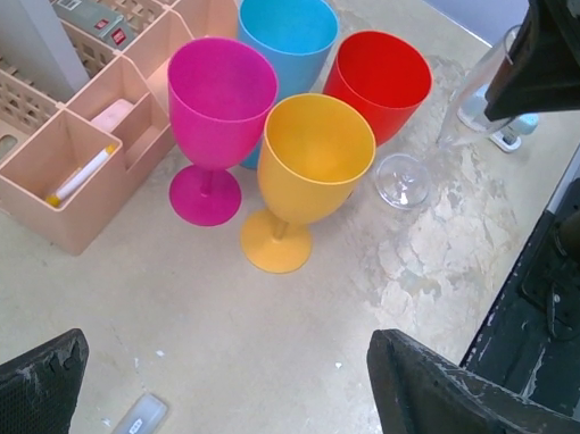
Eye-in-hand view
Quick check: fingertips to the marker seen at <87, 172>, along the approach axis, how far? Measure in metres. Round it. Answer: I'd say 0.26 m.
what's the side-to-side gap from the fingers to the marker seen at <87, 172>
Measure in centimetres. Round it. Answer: Probably 15 cm to the left.
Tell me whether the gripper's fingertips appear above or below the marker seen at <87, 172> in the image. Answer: In the image, the gripper's fingertips are below the marker seen at <87, 172>.
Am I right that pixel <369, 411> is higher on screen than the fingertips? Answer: No.
